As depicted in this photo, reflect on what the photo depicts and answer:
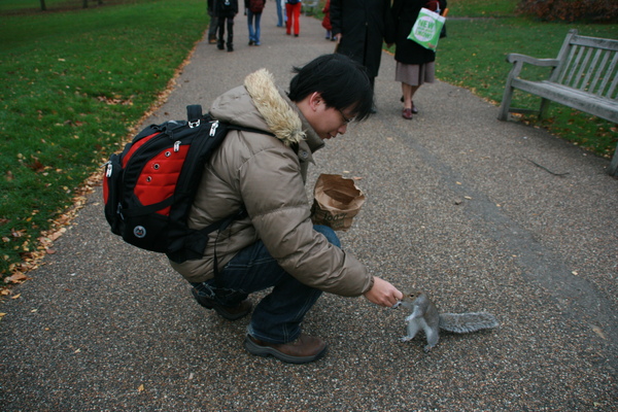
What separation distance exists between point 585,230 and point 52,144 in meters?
5.16

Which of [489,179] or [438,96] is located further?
[438,96]

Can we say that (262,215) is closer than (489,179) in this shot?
Yes

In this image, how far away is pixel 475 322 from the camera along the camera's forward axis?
89.0 inches

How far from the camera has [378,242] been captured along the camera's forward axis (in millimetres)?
3170

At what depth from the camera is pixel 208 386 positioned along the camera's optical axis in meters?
2.01

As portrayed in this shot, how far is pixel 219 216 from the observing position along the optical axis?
1757 mm

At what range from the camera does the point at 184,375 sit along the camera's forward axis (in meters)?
2.07

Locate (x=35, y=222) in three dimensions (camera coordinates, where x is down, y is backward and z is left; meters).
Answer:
(0.13, -3.27, 2.16)

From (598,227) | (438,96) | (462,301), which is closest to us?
(462,301)

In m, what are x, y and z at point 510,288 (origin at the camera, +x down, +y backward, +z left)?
(0.54, -2.67, -1.30)

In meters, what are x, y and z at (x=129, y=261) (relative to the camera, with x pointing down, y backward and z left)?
(0.40, -2.96, 1.29)

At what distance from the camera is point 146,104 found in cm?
629

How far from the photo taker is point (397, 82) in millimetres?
7816

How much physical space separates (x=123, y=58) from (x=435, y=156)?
23.1ft

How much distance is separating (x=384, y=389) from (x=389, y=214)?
5.82 feet

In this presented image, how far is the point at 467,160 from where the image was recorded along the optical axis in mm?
4594

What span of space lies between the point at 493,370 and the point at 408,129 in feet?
12.9

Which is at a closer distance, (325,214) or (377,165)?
(325,214)

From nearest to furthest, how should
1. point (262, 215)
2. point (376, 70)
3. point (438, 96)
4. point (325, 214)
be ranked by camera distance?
point (262, 215) < point (325, 214) < point (376, 70) < point (438, 96)

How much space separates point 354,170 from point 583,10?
14002 millimetres

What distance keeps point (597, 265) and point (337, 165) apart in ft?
8.25

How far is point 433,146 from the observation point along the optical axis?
4.93 m
